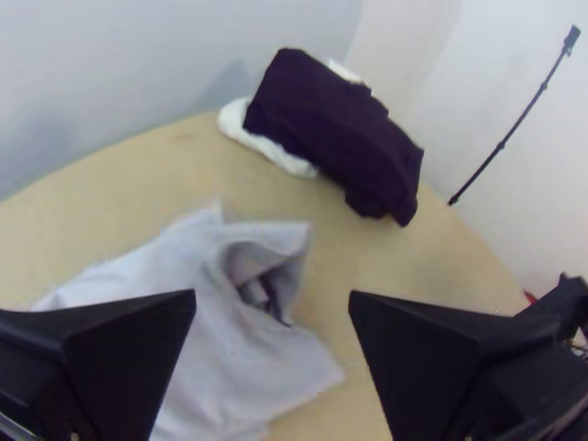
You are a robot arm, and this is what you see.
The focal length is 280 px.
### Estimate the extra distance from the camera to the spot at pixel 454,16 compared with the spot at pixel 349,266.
29.1 in

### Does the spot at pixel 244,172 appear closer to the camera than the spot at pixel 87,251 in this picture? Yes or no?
no

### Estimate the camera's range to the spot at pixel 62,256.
8.6 in

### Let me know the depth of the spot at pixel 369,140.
13.0 in

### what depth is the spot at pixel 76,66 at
11.1 in

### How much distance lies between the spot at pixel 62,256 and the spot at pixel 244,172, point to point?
9.7 in

